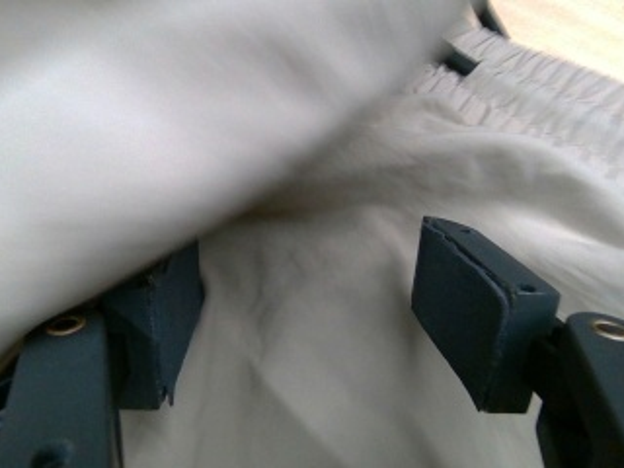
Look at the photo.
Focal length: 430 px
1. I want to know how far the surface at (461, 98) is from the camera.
13.9 centimetres
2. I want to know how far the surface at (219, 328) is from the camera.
10.2 centimetres
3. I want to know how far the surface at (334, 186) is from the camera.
11.8 centimetres
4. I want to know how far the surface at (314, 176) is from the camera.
11.7 centimetres
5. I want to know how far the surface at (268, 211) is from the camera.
11.9 centimetres
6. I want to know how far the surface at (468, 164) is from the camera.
11.8 centimetres
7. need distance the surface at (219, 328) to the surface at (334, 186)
4.9 centimetres
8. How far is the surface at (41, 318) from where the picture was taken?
6.3 centimetres
